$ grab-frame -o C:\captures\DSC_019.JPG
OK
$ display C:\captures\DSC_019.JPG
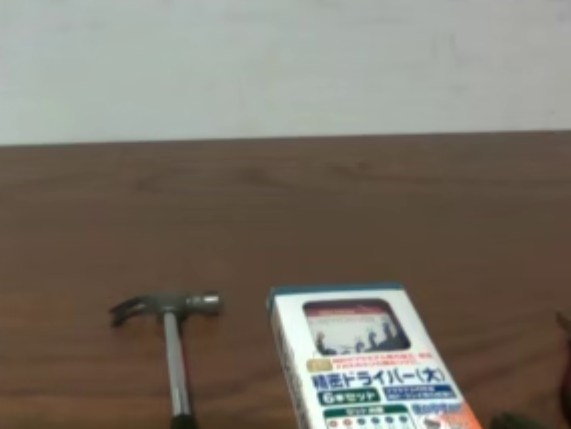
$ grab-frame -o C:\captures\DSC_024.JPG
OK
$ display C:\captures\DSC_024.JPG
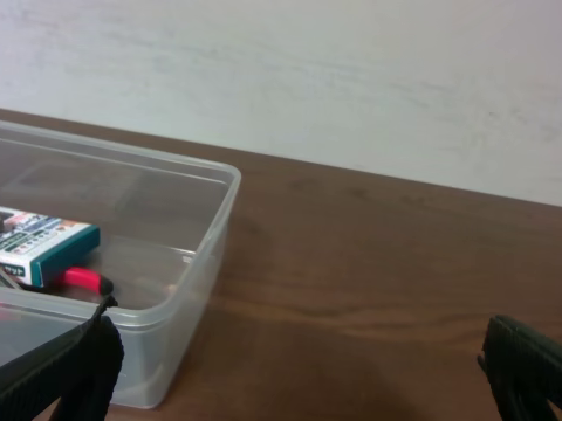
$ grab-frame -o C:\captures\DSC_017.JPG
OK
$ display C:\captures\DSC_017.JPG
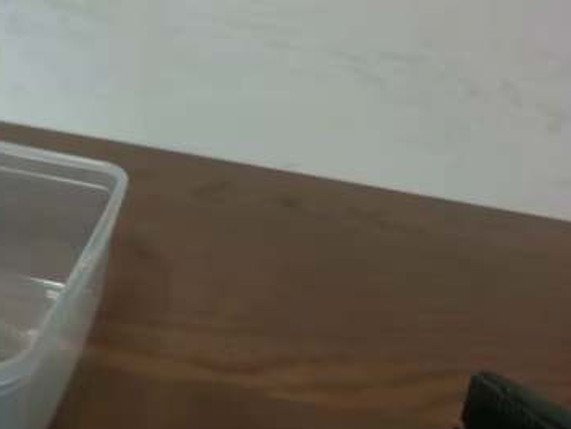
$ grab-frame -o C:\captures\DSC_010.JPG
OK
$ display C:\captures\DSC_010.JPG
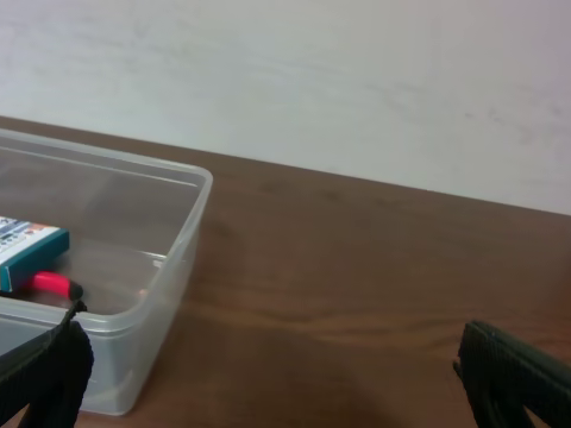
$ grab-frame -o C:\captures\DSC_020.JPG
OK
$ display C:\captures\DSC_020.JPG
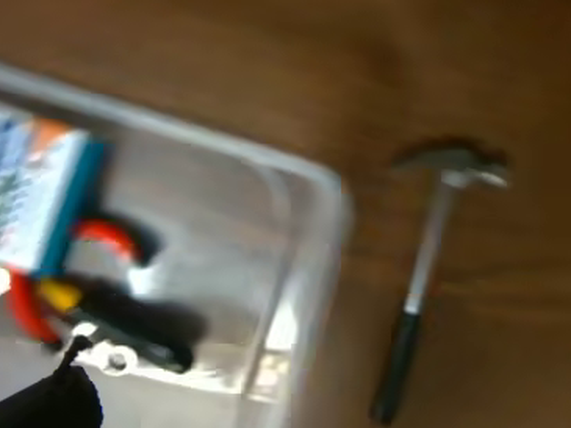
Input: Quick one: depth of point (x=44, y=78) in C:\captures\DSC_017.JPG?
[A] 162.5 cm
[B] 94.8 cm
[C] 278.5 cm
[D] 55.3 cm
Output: D
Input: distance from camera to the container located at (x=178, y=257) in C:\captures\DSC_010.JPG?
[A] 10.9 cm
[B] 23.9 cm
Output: B
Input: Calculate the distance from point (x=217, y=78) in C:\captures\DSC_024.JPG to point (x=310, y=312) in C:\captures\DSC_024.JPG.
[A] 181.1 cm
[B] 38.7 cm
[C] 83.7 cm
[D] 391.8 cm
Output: B
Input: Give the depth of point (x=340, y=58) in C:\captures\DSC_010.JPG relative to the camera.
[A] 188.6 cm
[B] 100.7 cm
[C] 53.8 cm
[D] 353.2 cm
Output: C
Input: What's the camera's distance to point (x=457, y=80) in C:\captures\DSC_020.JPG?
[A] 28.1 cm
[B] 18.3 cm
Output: A
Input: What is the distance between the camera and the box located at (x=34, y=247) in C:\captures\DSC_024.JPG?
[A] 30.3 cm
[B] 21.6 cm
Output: A
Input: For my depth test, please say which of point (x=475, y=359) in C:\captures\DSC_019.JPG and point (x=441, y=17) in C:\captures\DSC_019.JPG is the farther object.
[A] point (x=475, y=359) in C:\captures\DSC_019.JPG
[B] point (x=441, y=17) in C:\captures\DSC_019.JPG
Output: B
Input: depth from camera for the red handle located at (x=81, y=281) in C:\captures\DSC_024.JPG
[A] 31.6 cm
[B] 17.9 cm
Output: A
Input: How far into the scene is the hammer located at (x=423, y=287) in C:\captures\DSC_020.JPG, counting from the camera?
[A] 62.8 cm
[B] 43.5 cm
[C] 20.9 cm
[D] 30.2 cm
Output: D
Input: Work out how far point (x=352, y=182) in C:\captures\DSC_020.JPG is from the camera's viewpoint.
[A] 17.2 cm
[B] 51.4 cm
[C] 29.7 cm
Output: C
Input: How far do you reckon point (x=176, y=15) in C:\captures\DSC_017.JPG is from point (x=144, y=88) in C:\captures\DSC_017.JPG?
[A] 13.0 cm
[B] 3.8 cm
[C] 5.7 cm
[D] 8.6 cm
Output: D
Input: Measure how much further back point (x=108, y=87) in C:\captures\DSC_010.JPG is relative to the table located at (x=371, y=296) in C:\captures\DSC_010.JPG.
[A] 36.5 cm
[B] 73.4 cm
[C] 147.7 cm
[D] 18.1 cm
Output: D
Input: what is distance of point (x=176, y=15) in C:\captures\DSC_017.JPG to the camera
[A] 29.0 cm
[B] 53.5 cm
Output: B
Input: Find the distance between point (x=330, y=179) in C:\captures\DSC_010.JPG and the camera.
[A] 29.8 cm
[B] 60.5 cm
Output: B
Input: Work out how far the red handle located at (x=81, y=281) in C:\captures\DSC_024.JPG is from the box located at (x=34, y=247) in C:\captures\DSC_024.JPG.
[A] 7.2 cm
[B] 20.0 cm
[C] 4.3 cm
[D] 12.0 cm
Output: C
